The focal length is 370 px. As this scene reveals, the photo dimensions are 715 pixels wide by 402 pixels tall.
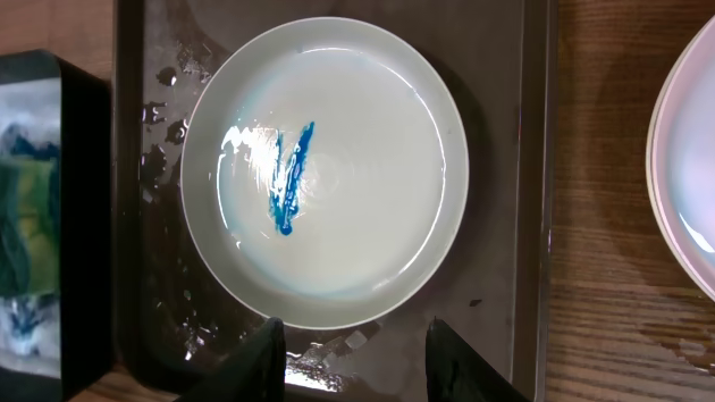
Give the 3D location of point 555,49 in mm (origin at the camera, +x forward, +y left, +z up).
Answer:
(199, -108, 82)

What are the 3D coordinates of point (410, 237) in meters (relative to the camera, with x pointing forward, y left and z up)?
(0.220, -0.031, -0.022)

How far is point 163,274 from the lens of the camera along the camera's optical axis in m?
0.277

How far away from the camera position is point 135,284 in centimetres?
28.4

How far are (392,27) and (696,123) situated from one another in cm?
16.4

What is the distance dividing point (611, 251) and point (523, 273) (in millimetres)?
45

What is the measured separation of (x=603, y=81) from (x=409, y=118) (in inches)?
4.06

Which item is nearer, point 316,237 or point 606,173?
point 606,173

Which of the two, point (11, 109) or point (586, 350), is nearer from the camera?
point (586, 350)

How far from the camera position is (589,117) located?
195 millimetres

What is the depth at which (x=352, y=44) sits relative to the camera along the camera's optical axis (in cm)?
22.7

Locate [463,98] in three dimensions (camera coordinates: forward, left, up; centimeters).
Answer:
(21.3, -6.1, 5.9)

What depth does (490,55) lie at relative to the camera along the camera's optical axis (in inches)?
8.21

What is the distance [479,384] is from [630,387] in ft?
0.620

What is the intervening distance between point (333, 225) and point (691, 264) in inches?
7.12

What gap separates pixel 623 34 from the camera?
0.625ft

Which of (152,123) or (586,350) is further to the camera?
(152,123)

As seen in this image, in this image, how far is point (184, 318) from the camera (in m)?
0.271

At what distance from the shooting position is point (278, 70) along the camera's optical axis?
24.5 cm

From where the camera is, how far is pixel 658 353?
0.611ft

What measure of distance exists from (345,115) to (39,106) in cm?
22.7
